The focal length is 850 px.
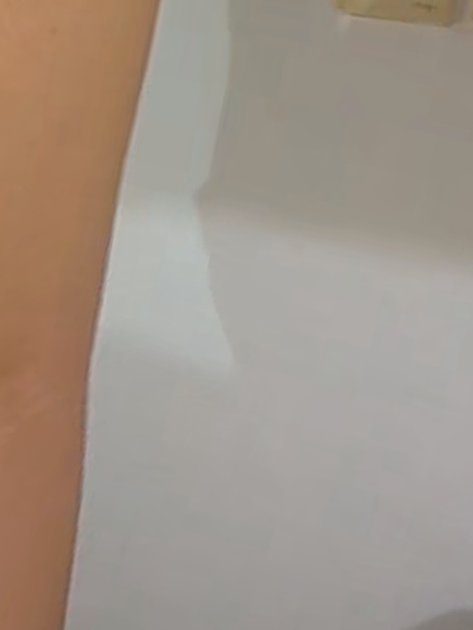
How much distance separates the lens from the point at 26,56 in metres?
0.163

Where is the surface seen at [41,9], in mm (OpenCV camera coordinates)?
(-36, -57, 162)

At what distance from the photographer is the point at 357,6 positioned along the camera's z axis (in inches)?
21.16

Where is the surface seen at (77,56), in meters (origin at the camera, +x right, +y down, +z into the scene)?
(-0.031, -0.051, 0.172)

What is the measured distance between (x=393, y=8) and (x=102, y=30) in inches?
15.90

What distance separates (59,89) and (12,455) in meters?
0.076

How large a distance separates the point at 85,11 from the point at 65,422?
0.091 m

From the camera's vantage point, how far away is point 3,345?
7.10 inches

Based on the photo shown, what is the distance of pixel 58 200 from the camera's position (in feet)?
0.588

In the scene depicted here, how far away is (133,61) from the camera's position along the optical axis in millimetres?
191

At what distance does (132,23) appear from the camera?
0.184 m

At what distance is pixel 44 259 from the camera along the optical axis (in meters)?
0.182

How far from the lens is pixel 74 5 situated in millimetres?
167

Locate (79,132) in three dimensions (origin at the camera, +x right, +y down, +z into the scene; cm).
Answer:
(-3.2, -3.8, 17.9)

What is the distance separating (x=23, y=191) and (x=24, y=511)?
0.227ft

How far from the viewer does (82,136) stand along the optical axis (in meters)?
0.180
